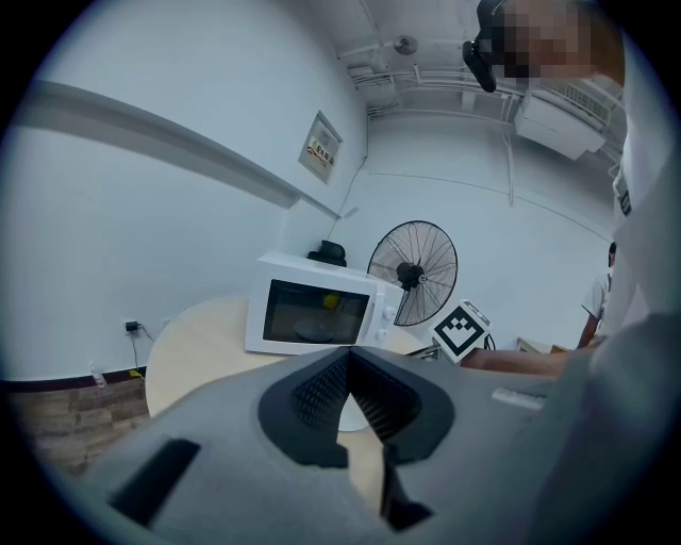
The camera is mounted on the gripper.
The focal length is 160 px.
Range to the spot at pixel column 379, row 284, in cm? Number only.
46.3
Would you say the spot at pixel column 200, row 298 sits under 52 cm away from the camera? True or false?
false
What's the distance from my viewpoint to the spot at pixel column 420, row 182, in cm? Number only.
153.4
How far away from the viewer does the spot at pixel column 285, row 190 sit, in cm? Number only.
123.8
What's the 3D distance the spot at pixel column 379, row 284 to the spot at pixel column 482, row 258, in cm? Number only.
147.7
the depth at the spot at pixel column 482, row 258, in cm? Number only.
126.6
